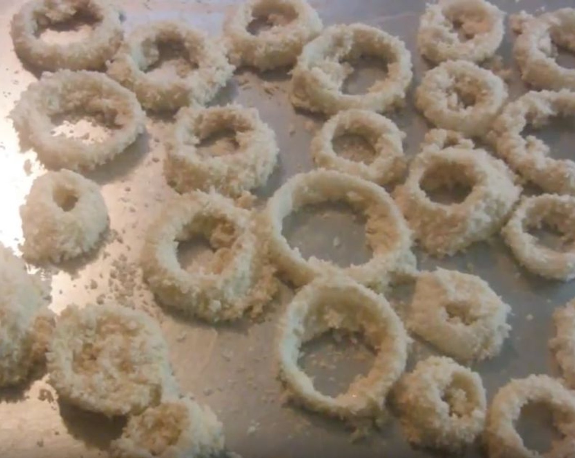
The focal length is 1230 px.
How long is it, the panko-coated onion ring @ (360, 198), in inches? Leave out the unit.
=> 3.3
Give me the width of the uncooked onion ring @ (352, 318), please. [inches] Leave out the unit.
=> 3.0
What's the camera's distance to the uncooked onion ring @ (352, 318), in inches? Leave out the unit.
=> 25.8
